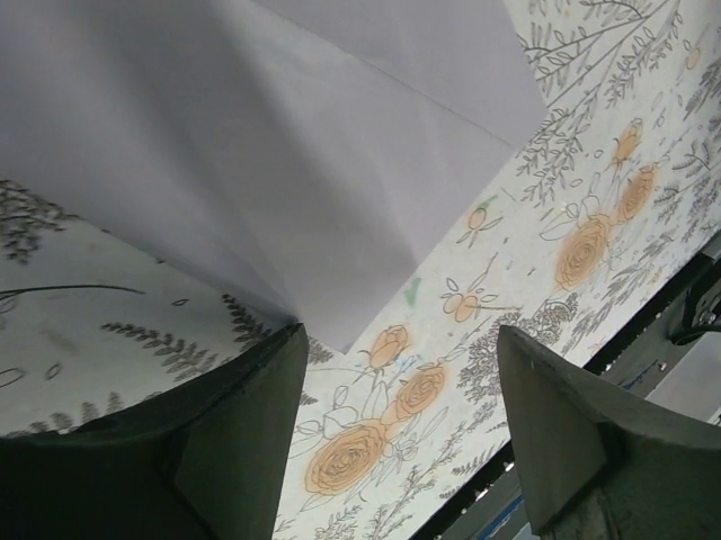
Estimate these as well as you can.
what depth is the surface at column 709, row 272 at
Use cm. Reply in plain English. Somewhere near 34.4 cm.
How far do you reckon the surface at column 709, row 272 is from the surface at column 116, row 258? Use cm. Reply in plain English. They're about 39.5 cm apart.
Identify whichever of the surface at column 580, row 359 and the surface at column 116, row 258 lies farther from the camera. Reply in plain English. The surface at column 580, row 359 is further away.
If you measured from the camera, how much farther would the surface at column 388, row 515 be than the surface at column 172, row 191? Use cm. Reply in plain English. Just about 13.8 cm.
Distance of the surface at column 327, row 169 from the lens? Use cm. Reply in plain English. Roughly 13.0 cm.
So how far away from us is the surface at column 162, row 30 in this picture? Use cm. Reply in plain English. Close to 9.6 cm.
